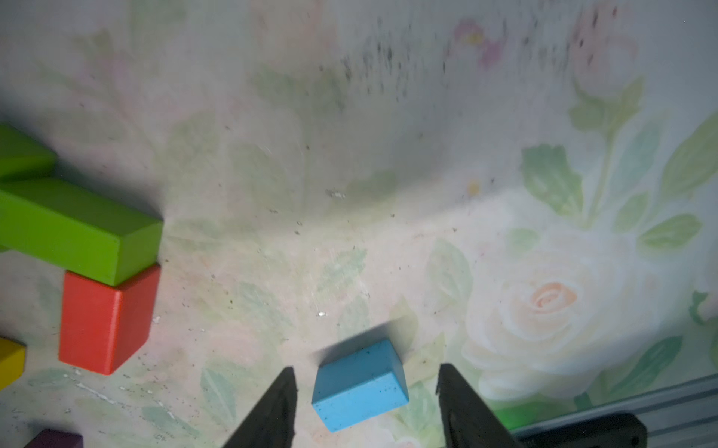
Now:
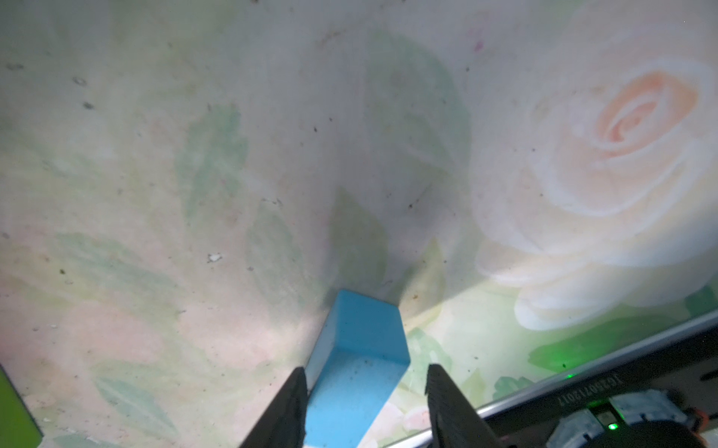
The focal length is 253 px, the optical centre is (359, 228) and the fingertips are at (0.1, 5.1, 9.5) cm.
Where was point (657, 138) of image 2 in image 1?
[558, 310]
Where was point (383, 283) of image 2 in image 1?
[408, 350]
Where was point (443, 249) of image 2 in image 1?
[446, 339]
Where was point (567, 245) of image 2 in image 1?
[512, 352]
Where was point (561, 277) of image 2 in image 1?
[507, 369]
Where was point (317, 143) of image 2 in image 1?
[398, 274]
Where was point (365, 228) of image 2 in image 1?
[408, 318]
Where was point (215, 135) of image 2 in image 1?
[351, 259]
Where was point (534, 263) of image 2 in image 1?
[493, 358]
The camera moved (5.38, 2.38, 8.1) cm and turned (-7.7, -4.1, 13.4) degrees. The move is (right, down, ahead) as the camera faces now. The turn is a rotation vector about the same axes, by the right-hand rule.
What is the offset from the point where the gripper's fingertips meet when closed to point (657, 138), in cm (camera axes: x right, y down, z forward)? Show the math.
In image 1: (558, 310)
Lens distortion: small, but non-square pixels can throw off triangulation
Estimated depth ≈ 8.5 cm
Right of the camera = (x − centre x) × depth / focal length = (657 − 359) × 8.5 / 253 = 10.0 cm
Down from the camera = (y − centre y) × depth / focal length = (138 − 228) × 8.5 / 253 = -3.0 cm
From the fingertips = (right, down, depth) − fingertips = (10.0, -3.0, 8.5) − (0.1, 5.1, 9.5) = (9.9, -8.1, -1.0) cm
Would closing now pinch that exact spot? no
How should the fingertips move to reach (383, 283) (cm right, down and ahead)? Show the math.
In image 1: (408, 350)
Lens distortion: small
Without the rotation = (408, 350) rotated by (7.7, 4.1, -13.4) degrees = (446, 297)
Shift in x = 446 − 383 = 63 px
Pixels from centre = 446 − 359 = 87 px
Depth = (focal length × move right − pixels from centre × move ahead) / shift = (253 × 5.38 − 87 × 8.1) / 63 = (1361.14 − 704.7) / 63 = 656.44 / 63 = 10.4 cm
Right of the camera ≈ 1.0 cm
Down from the camera ≈ 2.1 cm
From the fingertips = (right, down, depth) − fingertips = (1.0, 2.1, 10.4) − (0.1, 5.1, 9.5) = (0.9, -3.0, 0.9) cm
Would closing now pinch that exact spot? no
